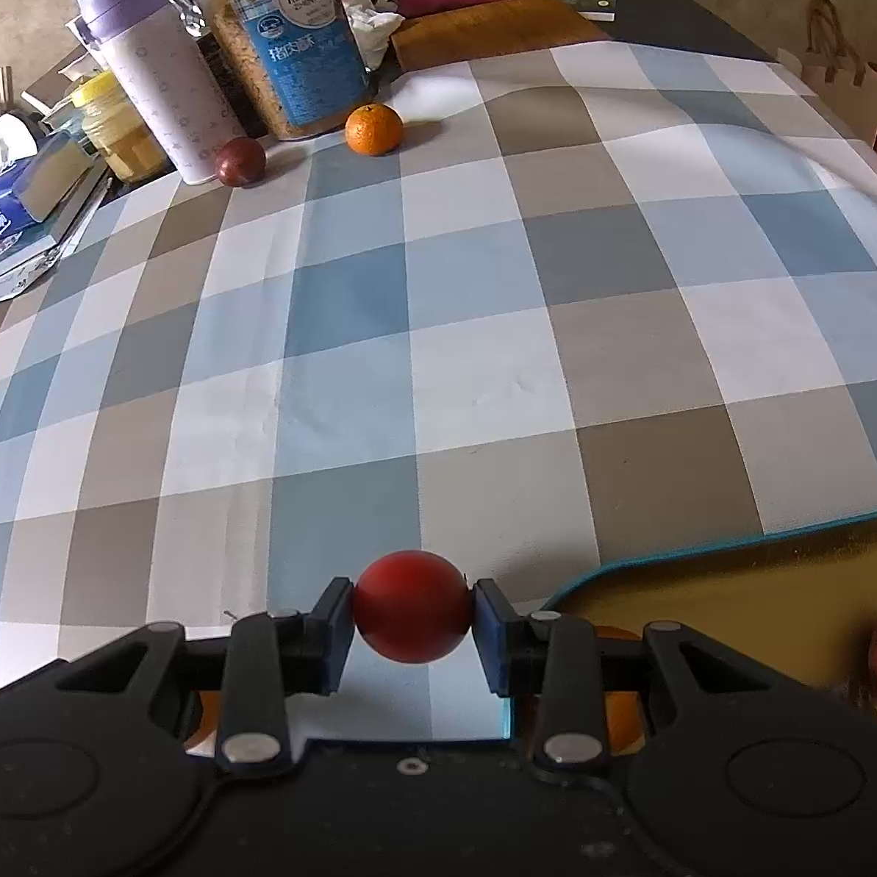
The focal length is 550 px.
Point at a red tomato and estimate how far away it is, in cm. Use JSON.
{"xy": [411, 600], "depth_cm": 12.9}
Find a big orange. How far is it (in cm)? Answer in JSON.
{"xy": [374, 129], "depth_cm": 31.0}
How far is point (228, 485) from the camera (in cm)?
24.0
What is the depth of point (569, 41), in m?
0.331
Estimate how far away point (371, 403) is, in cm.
23.9
